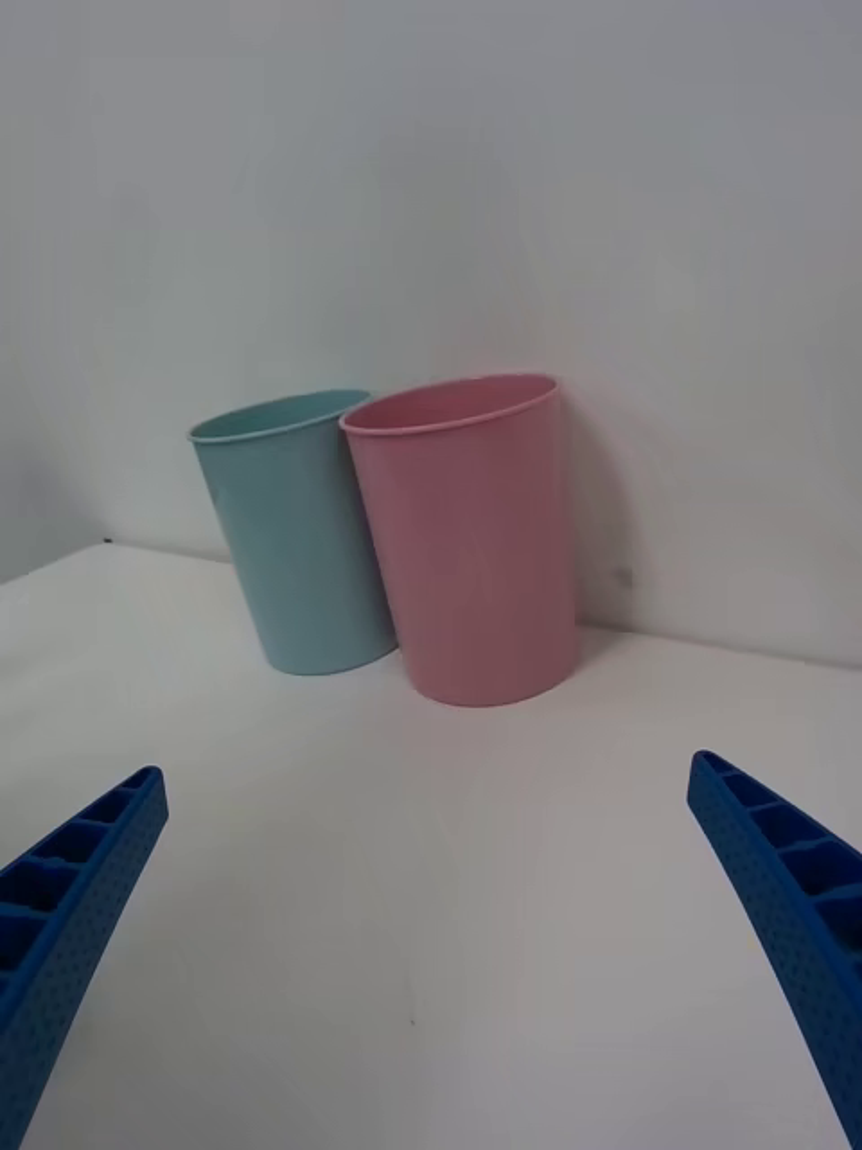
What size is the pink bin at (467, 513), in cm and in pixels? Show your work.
Actual size ≈ 26.6 cm
Opposite edges: (444, 383), (523, 697)
Size in pixels = sqrt((523 - 444)^2 + (697 - 383)^2) = 324 px
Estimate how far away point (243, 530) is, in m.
0.587
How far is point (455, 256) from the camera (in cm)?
55.8
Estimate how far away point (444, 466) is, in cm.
46.2
